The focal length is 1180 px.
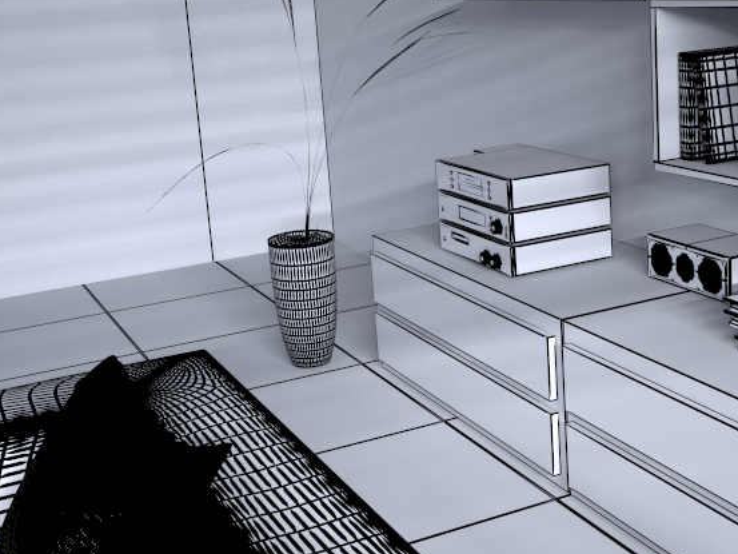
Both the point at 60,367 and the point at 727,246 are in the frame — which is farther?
the point at 60,367

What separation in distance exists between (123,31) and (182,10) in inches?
10.9

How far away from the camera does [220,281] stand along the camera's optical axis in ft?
17.0

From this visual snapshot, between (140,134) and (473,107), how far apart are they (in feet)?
5.73

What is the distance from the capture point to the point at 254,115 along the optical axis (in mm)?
5446

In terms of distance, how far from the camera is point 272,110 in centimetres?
547

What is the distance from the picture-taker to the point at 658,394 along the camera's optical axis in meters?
2.45

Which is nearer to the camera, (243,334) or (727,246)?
(727,246)

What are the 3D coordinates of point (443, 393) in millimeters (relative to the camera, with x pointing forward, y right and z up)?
(3456, 219, -337)

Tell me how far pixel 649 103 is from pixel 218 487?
1.90m

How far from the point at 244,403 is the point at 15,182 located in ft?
10.7

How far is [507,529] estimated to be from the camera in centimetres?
278

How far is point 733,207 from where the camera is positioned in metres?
2.99

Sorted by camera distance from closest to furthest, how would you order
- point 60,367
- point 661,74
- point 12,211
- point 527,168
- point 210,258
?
point 661,74, point 527,168, point 60,367, point 12,211, point 210,258

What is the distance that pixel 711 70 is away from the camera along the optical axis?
268cm

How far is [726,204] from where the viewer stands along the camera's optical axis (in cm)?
301

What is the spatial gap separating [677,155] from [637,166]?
0.54 metres

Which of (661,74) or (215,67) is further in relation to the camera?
(215,67)

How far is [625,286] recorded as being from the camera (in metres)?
3.03

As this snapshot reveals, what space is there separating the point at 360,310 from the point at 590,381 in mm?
1964

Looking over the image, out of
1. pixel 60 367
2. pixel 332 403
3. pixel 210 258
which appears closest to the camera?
pixel 332 403

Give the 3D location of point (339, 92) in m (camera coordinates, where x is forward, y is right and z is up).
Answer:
(5.35, -0.13, 0.84)

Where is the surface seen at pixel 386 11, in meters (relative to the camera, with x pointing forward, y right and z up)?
(4.73, 0.07, 1.08)
